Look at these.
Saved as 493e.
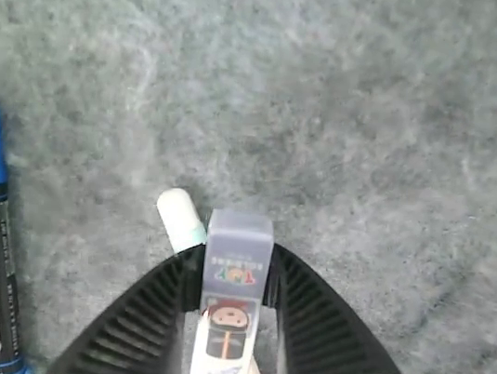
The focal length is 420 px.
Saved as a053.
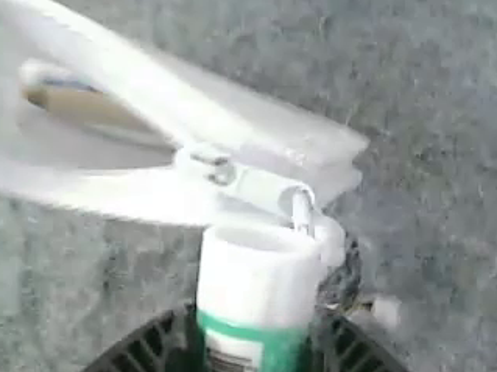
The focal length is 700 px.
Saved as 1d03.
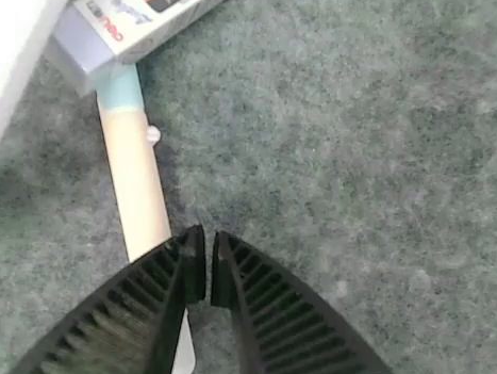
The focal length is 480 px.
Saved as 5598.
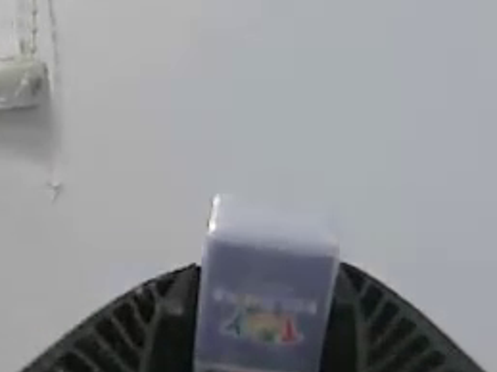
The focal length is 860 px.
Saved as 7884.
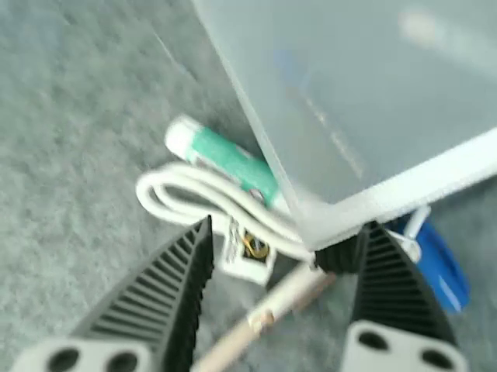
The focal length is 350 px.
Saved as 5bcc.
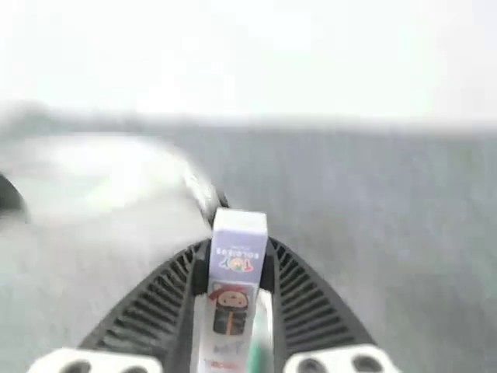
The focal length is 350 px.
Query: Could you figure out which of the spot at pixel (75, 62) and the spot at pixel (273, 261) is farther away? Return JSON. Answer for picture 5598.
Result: {"value": "spot at pixel (75, 62)"}
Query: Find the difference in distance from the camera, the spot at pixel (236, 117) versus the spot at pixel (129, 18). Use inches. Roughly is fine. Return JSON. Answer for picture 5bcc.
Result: {"value_in": 3}
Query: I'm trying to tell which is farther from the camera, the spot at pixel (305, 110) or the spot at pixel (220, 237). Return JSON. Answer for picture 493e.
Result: {"value": "spot at pixel (305, 110)"}
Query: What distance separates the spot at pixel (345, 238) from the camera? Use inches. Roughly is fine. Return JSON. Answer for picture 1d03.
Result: {"value_in": 6}
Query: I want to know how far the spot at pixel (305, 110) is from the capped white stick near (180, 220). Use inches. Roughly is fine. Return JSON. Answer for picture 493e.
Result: {"value_in": 2}
